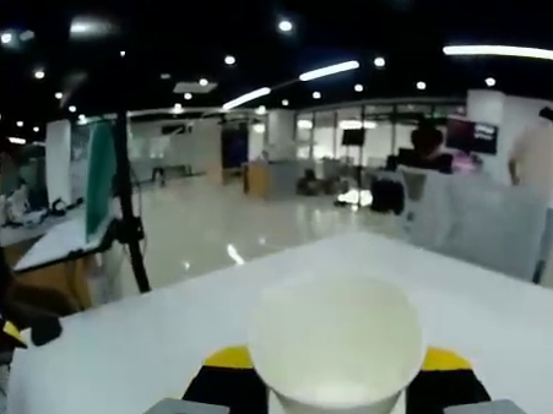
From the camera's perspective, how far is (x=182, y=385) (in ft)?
0.981

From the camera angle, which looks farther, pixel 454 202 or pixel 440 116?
pixel 440 116

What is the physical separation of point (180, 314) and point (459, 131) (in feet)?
8.853

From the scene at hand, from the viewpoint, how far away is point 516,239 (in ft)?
1.643

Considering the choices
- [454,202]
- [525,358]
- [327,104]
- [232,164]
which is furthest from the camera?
[232,164]

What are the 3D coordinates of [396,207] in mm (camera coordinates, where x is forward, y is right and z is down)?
(3883, 1931, -12)

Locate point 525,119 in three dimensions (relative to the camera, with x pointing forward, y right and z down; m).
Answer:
(2.679, 4.034, -1.692)

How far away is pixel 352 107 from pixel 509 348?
5972mm

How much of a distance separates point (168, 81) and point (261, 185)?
3.086 m

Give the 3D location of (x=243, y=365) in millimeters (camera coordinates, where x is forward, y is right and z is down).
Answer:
(88, -16, 61)

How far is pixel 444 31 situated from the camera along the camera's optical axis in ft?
7.409

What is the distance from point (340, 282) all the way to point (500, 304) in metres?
0.582

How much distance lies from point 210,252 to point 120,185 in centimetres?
248.4

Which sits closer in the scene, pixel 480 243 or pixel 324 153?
pixel 480 243

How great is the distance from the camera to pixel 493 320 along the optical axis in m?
0.351

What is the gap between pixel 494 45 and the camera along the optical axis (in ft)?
5.536

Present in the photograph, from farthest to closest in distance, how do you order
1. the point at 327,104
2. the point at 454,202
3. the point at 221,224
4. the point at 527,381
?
the point at 327,104 → the point at 221,224 → the point at 454,202 → the point at 527,381

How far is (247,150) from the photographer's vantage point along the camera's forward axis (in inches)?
243.26

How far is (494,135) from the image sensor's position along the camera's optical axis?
1.861 metres

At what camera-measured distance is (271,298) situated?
3.91 inches

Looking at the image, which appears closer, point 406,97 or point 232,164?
point 406,97

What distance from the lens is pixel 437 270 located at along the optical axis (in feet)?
1.966

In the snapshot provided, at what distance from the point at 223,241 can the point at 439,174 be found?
292.4 cm
